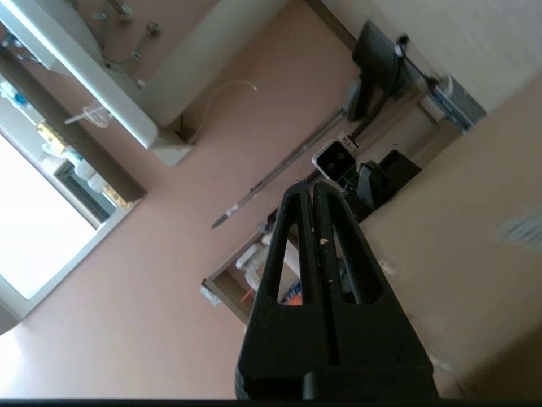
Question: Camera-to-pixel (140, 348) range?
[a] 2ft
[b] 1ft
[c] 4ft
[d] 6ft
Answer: [d] 6ft

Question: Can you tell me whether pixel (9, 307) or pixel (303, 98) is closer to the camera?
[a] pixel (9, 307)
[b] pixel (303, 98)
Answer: [b] pixel (303, 98)

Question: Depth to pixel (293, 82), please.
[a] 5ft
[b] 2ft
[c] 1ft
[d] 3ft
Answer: [a] 5ft

